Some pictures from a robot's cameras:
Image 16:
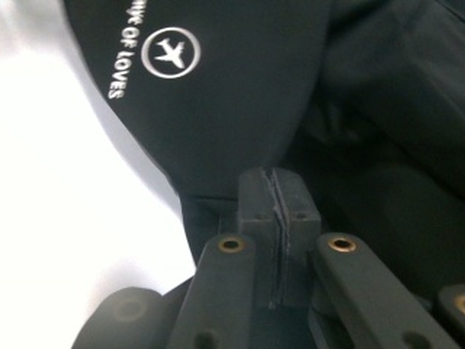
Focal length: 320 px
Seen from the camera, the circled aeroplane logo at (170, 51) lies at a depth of 6.0 inches.
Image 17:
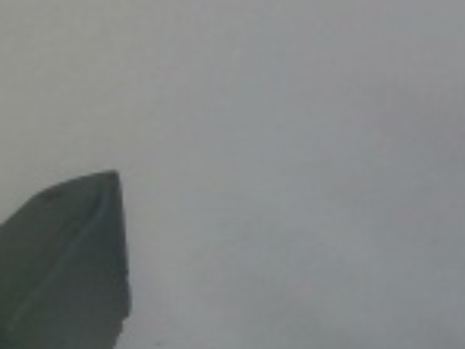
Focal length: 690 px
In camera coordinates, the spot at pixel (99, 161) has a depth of 7.3 inches.
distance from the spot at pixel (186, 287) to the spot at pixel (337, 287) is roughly 1.3 inches
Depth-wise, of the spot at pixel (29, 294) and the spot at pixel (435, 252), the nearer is the spot at pixel (29, 294).
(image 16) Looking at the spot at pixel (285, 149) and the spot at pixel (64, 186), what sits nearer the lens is the spot at pixel (285, 149).
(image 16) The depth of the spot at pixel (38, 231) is 5.7 inches.
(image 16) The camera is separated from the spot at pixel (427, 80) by 5.4 inches.
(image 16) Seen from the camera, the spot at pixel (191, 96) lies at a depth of 5.6 inches.
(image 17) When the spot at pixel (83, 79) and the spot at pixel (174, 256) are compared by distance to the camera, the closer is the spot at pixel (174, 256).
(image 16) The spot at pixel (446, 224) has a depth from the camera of 5.0 inches.
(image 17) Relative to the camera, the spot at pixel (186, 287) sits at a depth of 6.2 inches.
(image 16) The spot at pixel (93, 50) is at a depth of 6.2 inches.
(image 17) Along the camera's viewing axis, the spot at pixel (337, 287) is 5.9 inches out.
